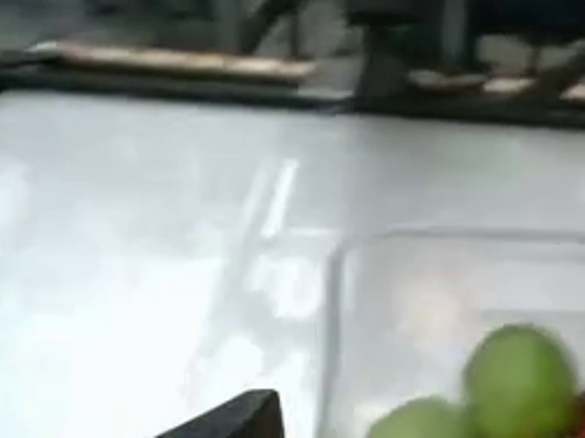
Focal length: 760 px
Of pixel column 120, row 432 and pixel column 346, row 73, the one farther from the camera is pixel column 346, row 73.
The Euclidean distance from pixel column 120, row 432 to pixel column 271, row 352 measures 8.6 cm.
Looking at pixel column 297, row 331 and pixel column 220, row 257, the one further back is pixel column 220, row 257.
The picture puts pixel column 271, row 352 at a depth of 40.5 cm.
